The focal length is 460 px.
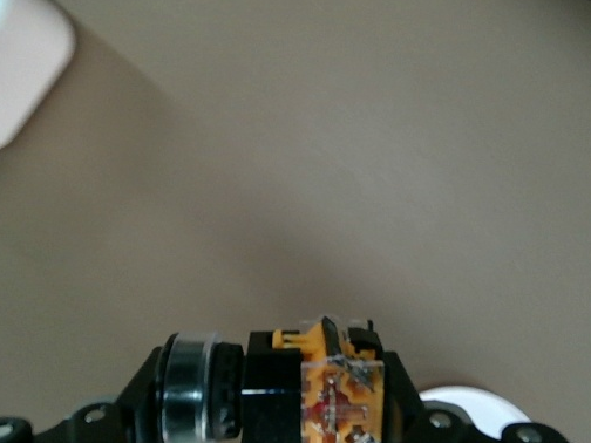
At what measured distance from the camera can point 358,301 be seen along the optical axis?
48.6 centimetres

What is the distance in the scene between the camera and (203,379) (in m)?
0.127

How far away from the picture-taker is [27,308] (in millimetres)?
537

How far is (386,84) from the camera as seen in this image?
1.555ft

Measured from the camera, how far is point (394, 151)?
0.475 metres

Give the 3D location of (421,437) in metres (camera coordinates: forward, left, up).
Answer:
(0.106, -0.029, -0.050)

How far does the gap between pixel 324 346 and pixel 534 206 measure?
406 millimetres

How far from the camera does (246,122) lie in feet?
1.627

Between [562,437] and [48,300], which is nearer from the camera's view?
[562,437]

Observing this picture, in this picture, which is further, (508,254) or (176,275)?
(176,275)

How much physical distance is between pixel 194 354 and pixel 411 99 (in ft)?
1.335

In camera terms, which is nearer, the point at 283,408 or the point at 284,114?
the point at 283,408

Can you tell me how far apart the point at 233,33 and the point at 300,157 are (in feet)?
0.517

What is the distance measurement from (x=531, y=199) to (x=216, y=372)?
16.81 inches

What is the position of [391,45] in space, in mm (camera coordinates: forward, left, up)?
(472, -102, 188)

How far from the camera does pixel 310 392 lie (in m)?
0.126

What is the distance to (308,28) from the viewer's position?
48.4 cm
